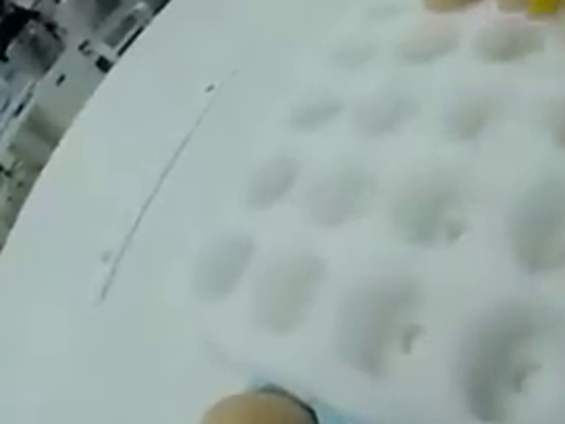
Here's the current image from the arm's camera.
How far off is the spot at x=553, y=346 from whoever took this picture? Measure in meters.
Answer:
Roughly 0.114 m from the viewpoint.
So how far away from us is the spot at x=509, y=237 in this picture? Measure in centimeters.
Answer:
Roughly 14.5 cm from the viewpoint.
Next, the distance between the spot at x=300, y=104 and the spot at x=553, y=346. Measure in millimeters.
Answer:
Around 215 mm.
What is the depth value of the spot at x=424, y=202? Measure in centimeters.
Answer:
17.8 cm from the camera.
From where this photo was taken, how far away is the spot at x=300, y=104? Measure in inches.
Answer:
The camera is 11.1 in from the spot at x=300, y=104.
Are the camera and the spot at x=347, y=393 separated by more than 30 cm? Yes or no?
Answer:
No.
